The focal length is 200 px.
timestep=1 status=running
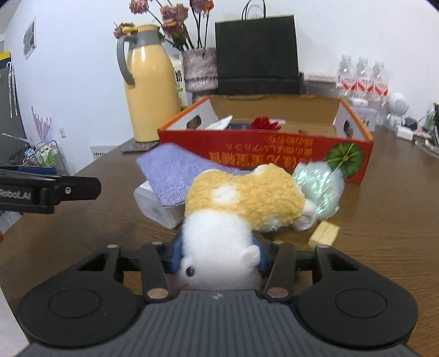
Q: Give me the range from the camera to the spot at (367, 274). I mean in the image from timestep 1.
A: 5.5 cm.
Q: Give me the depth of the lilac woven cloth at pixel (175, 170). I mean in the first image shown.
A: 21.7 cm.
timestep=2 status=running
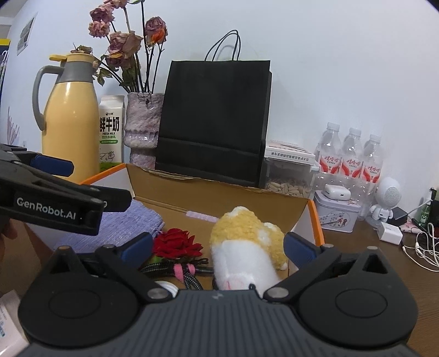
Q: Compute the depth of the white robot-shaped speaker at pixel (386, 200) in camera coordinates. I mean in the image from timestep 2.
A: 38.8 cm.
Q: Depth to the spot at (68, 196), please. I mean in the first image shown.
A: 11.5 cm.
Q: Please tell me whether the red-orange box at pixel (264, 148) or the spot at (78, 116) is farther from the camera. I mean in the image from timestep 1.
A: The spot at (78, 116).
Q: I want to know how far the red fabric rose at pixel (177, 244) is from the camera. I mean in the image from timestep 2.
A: 21.0 cm.
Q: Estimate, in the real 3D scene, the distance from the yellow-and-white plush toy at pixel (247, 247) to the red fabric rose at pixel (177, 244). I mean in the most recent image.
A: 7.8 cm.
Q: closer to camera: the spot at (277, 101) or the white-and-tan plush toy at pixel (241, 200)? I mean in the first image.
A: The white-and-tan plush toy at pixel (241, 200).
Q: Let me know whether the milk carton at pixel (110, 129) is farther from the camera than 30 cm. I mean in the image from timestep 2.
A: Yes.
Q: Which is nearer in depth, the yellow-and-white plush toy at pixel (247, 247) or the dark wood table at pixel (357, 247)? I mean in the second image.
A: The yellow-and-white plush toy.
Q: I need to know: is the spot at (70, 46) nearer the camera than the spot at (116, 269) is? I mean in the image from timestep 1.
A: No.
